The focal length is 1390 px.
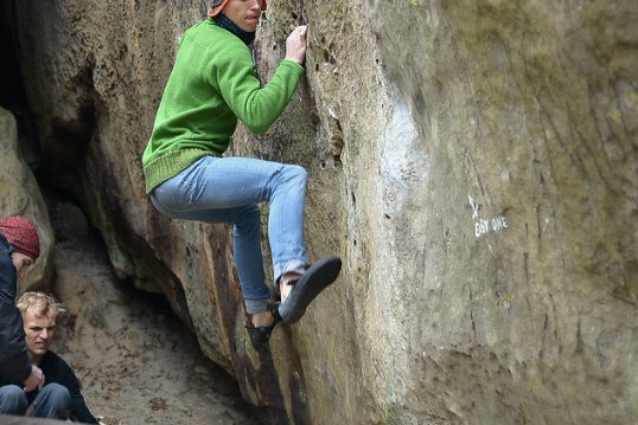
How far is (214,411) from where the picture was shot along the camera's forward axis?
29.2 feet

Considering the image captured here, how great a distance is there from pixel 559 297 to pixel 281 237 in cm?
151

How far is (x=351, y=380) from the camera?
604cm

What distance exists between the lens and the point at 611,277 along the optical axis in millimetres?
4146

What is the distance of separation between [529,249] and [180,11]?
12.9 feet

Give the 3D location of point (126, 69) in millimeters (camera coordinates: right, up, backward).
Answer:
(-1233, 917, -8823)

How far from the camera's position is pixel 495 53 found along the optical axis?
435 centimetres

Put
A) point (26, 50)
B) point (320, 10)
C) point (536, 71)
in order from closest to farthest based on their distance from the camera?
point (536, 71) < point (320, 10) < point (26, 50)

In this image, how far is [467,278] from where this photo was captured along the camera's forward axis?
4.71 metres

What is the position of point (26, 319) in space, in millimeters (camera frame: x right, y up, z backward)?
(-1475, -539, -6996)

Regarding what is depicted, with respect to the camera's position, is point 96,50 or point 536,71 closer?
point 536,71

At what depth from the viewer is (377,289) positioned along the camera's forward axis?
538 centimetres

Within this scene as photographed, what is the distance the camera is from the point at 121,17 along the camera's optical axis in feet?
28.9

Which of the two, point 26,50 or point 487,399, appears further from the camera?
point 26,50

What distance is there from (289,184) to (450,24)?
138 centimetres

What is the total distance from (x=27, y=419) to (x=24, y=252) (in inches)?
42.7

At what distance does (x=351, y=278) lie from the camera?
5.80m

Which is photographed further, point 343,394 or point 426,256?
point 343,394

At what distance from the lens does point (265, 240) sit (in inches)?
268

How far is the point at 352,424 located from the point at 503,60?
2323 millimetres

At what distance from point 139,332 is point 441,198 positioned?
5.24m

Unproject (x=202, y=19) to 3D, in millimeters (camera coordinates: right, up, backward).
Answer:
(-635, 1051, -7507)

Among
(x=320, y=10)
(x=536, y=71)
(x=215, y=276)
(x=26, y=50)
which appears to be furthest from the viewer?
(x=26, y=50)
